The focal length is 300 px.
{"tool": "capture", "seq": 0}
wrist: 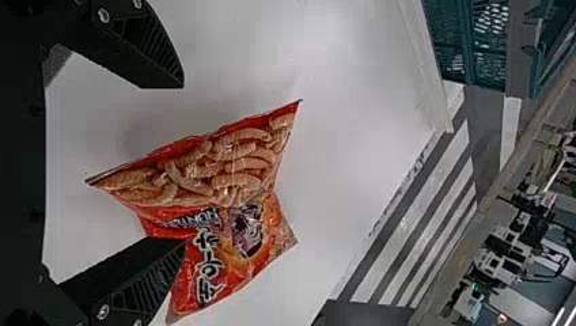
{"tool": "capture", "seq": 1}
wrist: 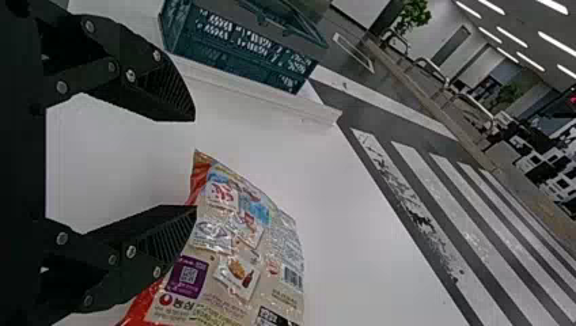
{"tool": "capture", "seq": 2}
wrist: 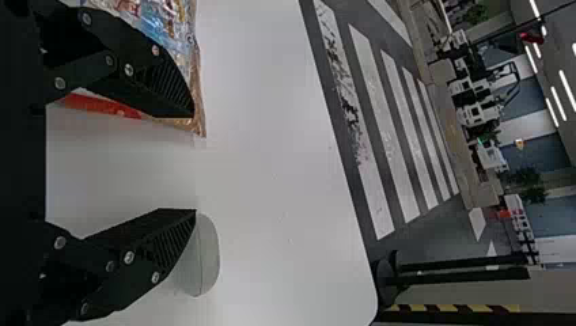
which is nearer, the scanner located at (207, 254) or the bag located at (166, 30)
The scanner.
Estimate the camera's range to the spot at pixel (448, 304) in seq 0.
793 centimeters.
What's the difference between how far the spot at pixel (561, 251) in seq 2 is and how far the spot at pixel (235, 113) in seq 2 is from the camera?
1016 centimeters.
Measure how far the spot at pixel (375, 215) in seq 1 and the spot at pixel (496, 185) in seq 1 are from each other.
569 centimeters.
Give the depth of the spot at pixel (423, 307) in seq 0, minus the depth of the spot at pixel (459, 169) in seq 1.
134 centimeters.
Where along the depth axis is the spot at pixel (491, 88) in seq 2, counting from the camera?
844 centimeters.
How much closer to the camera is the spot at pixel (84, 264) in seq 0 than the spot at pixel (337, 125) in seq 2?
206 centimeters.
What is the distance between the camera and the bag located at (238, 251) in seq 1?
27 centimeters.
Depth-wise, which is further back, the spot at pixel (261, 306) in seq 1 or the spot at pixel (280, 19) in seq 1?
The spot at pixel (280, 19) in seq 1.
